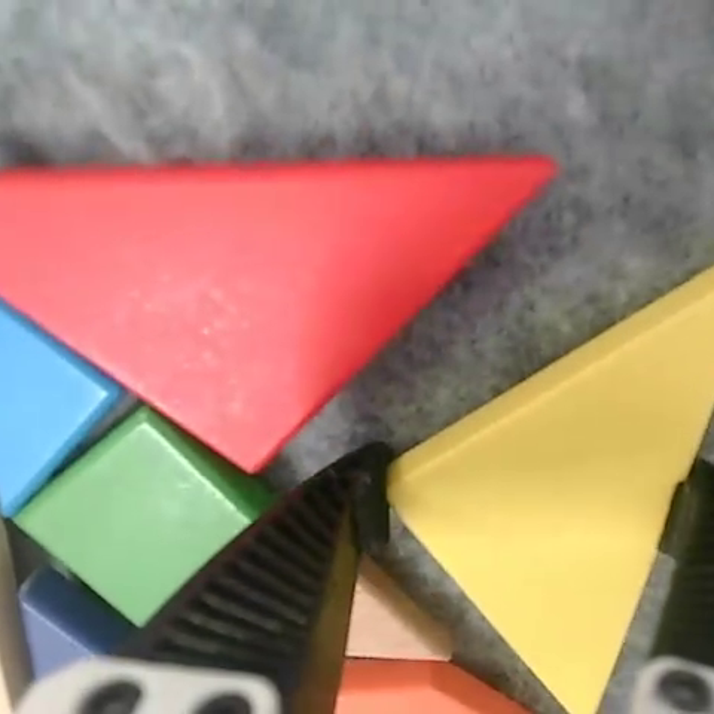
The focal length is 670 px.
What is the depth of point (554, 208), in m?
0.101
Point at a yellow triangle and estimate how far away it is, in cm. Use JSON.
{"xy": [537, 499], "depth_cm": 10.9}
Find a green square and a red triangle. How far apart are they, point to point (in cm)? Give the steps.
Green square: at (150, 505), depth ≈ 11.4 cm
Red triangle: at (229, 290), depth ≈ 9.7 cm
Offset across the image ≈ 3.9 cm
Depth offset = 11.4 - 9.7 = 1.7 cm
Distance = √(offset across the image² + depth offset²) = √(3.9² + 1.7²) = 4.3 cm
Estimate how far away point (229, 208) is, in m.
0.093
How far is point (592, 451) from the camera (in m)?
0.105
